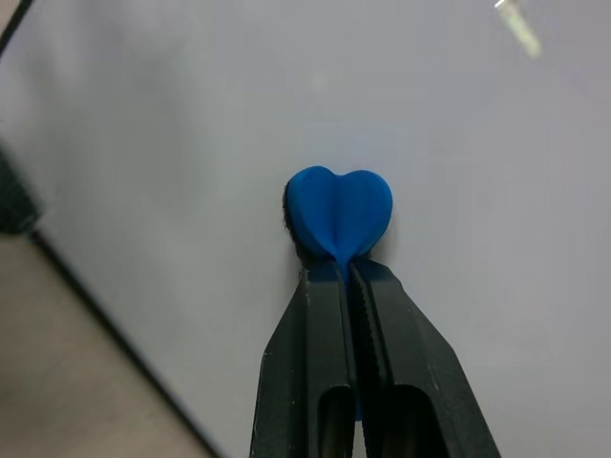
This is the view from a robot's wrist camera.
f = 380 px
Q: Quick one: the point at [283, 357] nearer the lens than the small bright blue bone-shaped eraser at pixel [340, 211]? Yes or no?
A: Yes
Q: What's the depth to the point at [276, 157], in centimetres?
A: Looks like 11.5 cm.
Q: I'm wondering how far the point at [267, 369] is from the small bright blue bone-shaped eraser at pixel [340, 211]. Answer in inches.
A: That's roughly 1.9 in.
